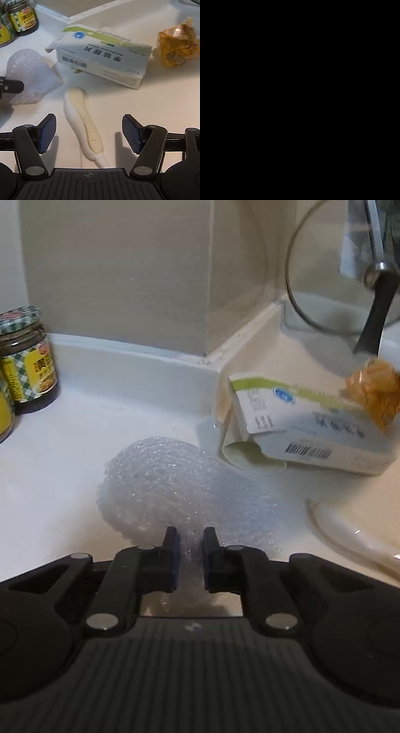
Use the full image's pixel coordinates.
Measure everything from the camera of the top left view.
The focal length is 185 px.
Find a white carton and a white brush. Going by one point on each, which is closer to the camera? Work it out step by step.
White carton: pixel (101, 56), depth ~ 24.2 cm
White brush: pixel (84, 125), depth ~ 20.2 cm
Comparison: 20.2 < 24.2
Answer: white brush
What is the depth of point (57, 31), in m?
0.38
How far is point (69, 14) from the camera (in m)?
0.32
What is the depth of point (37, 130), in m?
0.10
